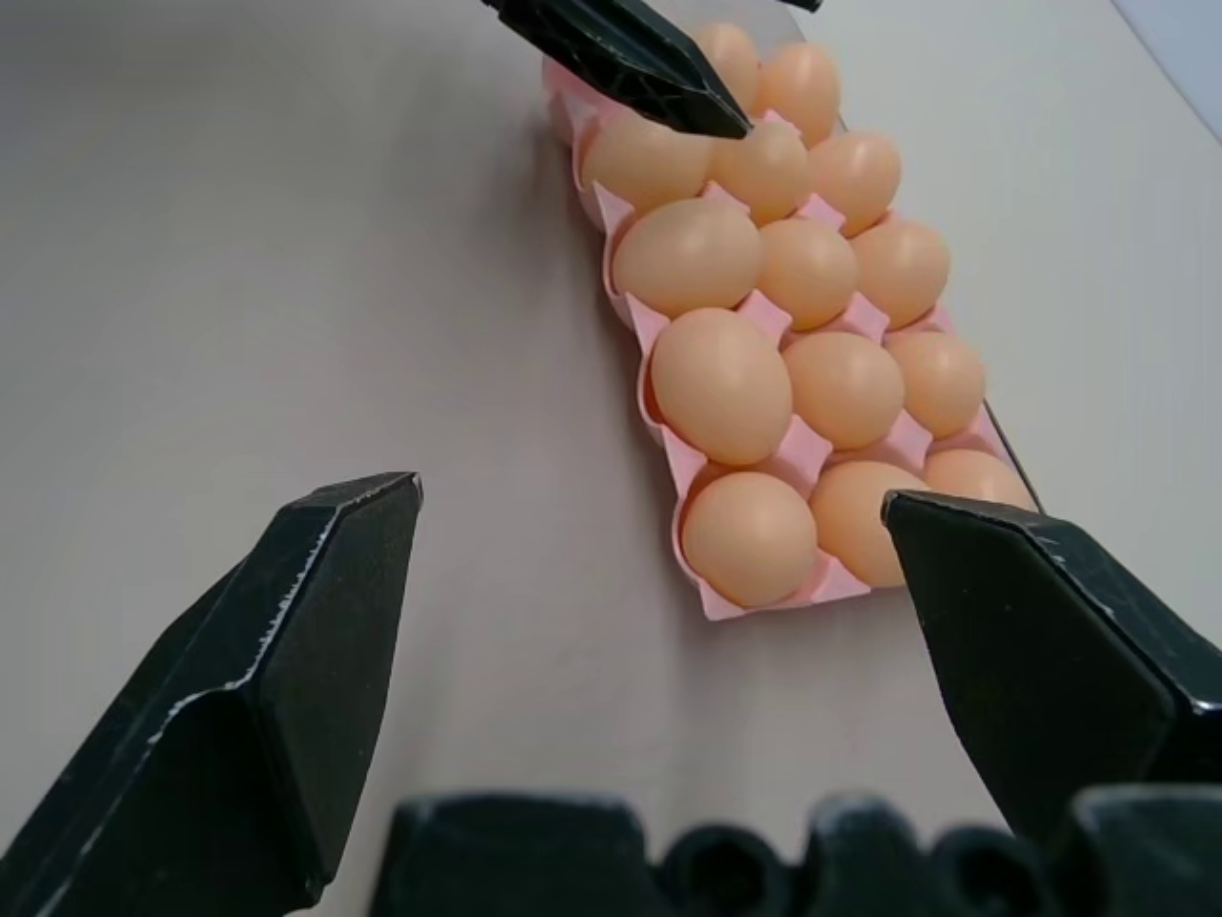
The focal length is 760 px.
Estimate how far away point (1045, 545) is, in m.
0.07
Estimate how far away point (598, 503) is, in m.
0.24
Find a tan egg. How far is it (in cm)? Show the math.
Position in the image: (690, 256)
Endpoints: (611, 268), (762, 246)
Apparent span = √((762 - 611)² + (268 - 246)²) = 153 px
True span ≈ 4.9 cm
Distance from the camera = focal length · true span / apparent span = 760 · 4.9 / 153 = 24.3 cm
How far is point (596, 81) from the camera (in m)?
0.21
